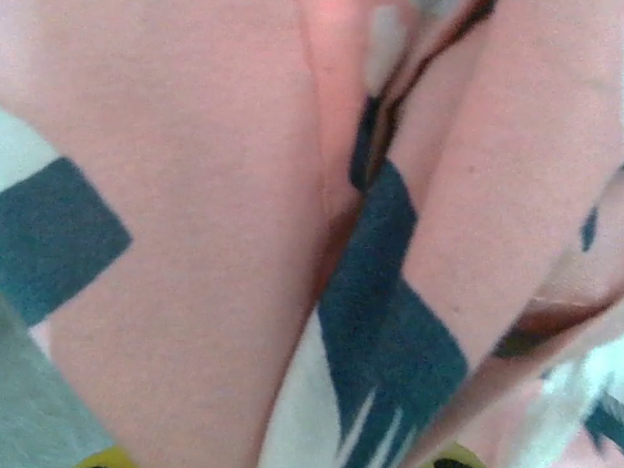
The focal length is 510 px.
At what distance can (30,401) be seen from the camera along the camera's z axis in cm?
21.5

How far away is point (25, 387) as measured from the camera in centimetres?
21.4

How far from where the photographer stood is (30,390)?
0.703 ft

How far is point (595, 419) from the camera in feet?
0.629

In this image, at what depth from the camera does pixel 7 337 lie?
0.208 m

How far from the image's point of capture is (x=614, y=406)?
0.629 ft

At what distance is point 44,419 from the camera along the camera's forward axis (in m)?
0.218
